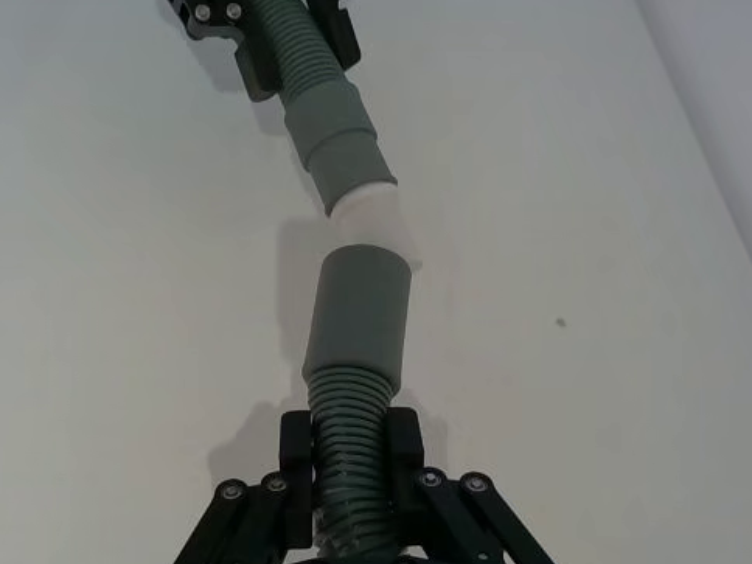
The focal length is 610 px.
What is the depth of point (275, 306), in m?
0.24
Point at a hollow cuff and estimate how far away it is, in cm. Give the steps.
Pixel: (365, 309)
Edges: (314, 308), (406, 322)
Apparent size = sqrt((406 - 314)^2 + (322 - 308)^2) = 93 px
True size: about 2.7 cm
Distance from the camera = focal length * true size / apparent size = 610 * 2.7 / 93 = 17.7 cm
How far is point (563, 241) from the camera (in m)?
0.28
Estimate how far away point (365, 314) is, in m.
0.17
